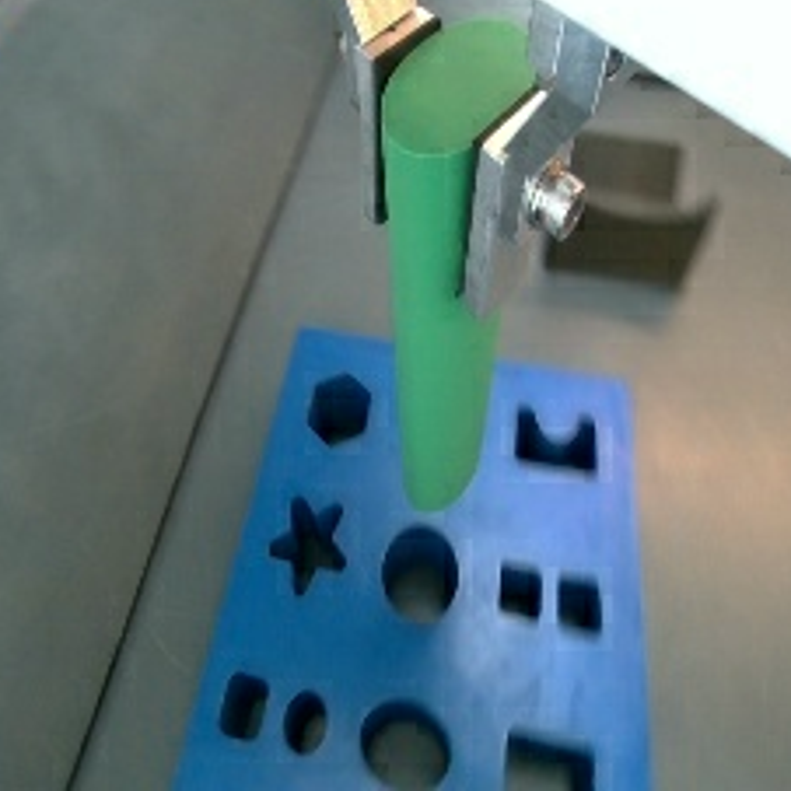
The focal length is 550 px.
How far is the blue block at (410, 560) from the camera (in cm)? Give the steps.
Physical span ≈ 23.0 cm
Edges: (236, 560), (638, 560)
Span in pixels = 638 - 236 = 402 px
Depth = focal length · physical span / span in pixels = 550 · 23.0 / 402 = 31.5 cm
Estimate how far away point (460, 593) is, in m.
0.30
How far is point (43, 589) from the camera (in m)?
0.31
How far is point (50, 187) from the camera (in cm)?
36.0
